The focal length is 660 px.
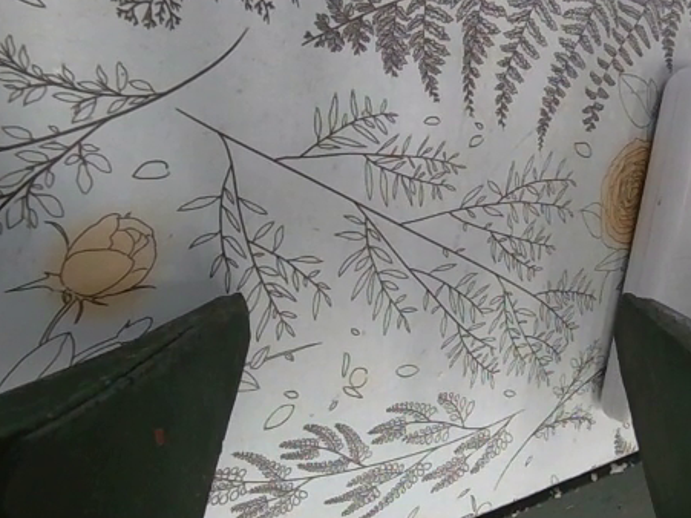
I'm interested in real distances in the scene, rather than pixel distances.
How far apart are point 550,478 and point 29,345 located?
187 millimetres

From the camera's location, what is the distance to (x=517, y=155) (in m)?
0.189

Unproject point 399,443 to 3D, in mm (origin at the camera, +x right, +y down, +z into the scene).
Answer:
(17, 55, 198)

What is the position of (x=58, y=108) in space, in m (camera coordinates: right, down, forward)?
(-0.052, -0.028, 0.129)

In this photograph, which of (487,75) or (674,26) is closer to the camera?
(487,75)

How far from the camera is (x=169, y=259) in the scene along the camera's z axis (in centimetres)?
14.7

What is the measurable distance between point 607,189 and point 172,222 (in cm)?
14.5

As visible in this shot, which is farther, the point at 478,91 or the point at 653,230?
the point at 653,230

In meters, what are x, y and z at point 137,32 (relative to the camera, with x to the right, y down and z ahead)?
(-0.039, -0.044, 0.131)

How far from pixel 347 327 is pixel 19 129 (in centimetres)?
8.7

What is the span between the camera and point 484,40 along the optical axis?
17.2 centimetres

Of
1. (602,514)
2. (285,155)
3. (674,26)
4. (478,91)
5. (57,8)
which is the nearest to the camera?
(57,8)

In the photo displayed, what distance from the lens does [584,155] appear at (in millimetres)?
205

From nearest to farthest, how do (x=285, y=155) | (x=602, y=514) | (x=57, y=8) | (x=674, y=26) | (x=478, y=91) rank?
(x=57, y=8)
(x=285, y=155)
(x=478, y=91)
(x=674, y=26)
(x=602, y=514)

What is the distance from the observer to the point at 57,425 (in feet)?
0.272

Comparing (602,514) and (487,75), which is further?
(602,514)

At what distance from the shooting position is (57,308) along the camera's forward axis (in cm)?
13.9

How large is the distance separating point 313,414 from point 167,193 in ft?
0.233

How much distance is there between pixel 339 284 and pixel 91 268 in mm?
58

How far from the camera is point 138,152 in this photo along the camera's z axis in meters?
0.138

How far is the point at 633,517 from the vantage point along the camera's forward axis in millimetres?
286

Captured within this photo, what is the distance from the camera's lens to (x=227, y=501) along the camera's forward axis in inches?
6.81

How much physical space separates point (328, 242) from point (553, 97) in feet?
0.276
